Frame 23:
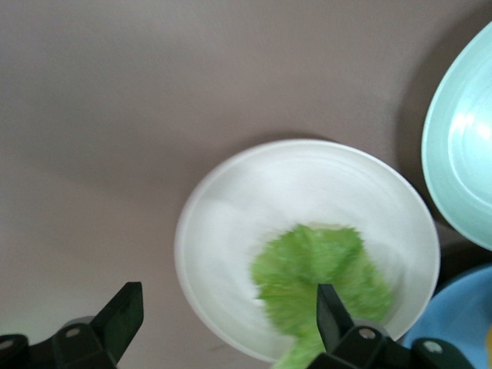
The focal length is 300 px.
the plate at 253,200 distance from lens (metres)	0.27
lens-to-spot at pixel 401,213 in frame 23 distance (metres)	0.25
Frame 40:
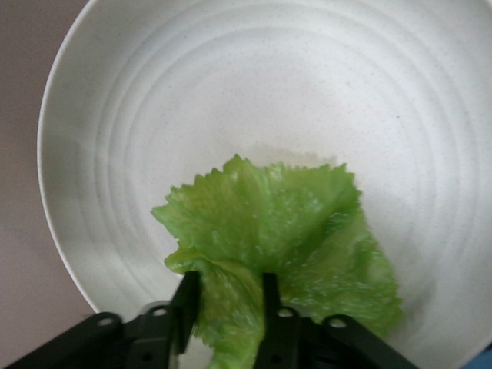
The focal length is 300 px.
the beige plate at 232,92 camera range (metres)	0.14
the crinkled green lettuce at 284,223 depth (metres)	0.13
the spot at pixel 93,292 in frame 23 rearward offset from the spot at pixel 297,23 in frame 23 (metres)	0.11
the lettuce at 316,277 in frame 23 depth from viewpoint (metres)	0.27
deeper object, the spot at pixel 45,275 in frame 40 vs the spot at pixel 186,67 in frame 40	spot at pixel 45,275 in frame 40
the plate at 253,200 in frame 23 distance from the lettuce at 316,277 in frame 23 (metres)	0.09
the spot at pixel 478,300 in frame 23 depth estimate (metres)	0.27
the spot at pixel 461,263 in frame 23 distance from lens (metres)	0.27
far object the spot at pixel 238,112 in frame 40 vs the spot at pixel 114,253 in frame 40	spot at pixel 114,253 in frame 40
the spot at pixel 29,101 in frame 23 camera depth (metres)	0.28
